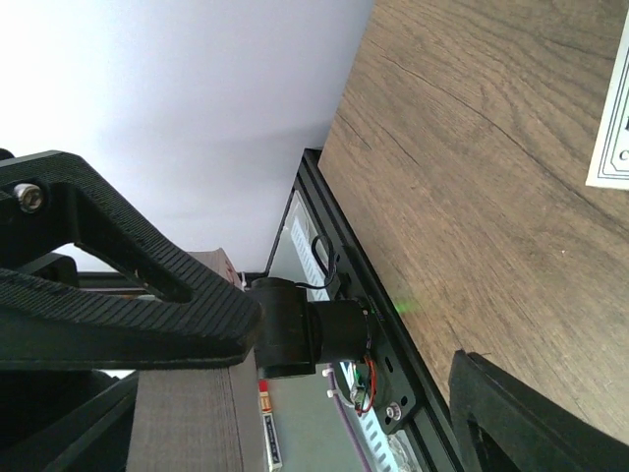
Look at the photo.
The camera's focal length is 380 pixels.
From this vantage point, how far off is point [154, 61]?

45.6 centimetres.

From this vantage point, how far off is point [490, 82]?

27.4 centimetres.

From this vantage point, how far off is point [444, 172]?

31.4 centimetres.

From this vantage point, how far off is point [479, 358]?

8.4 centimetres.

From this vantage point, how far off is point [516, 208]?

25.2 centimetres.

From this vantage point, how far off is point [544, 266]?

23.2 centimetres.

